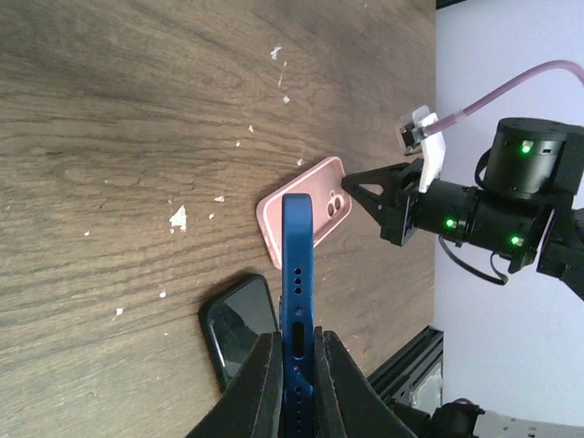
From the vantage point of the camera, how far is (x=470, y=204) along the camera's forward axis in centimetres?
34.2

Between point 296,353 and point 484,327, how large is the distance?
81.3cm

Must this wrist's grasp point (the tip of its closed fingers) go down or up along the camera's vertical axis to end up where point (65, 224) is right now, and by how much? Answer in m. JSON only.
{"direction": "up", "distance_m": 0.033}

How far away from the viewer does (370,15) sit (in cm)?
51.0

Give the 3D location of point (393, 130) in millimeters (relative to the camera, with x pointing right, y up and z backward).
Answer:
(158, 149, -577)

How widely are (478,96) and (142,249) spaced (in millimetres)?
746

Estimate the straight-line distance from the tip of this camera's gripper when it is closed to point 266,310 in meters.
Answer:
0.251

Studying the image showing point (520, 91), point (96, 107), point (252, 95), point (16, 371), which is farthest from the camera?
point (520, 91)

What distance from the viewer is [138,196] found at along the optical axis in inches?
9.79

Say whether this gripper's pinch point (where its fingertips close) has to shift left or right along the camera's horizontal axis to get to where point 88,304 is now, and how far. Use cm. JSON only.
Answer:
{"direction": "left", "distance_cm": 13.2}

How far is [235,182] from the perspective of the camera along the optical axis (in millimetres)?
319

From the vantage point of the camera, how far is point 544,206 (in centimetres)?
31.4

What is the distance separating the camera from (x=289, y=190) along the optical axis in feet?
1.231

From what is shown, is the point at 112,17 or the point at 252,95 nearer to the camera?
the point at 112,17

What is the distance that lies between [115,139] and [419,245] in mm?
579

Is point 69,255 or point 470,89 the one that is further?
point 470,89

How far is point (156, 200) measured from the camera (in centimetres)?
26.0

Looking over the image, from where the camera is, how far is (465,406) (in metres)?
0.495

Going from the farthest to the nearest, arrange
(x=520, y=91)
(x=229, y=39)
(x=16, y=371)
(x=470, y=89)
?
(x=470, y=89), (x=520, y=91), (x=229, y=39), (x=16, y=371)

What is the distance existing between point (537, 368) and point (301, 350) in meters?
0.829

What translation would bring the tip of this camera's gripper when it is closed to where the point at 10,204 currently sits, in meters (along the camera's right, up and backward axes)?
(-0.156, 0.044, -0.097)

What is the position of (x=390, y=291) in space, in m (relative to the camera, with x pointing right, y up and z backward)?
(0.154, -0.114, -0.585)

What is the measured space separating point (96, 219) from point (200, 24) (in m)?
0.175

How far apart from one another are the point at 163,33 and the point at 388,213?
26.0cm

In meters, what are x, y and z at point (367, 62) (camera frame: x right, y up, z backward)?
(0.101, 0.226, -0.504)

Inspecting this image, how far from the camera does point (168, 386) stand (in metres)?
0.271

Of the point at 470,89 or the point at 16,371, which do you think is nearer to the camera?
the point at 16,371
